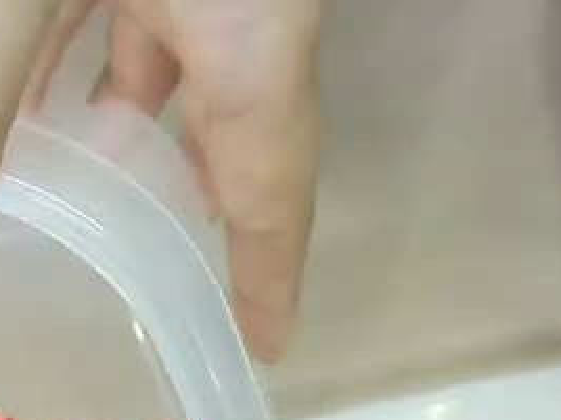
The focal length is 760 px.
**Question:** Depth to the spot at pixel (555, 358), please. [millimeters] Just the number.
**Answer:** 394

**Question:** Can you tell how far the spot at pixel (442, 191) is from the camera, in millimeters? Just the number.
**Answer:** 365

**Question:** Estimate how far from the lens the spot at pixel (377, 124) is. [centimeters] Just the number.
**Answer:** 35.6

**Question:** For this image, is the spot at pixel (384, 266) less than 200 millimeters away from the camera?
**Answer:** no

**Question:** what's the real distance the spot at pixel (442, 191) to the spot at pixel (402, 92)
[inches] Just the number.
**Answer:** 2.1

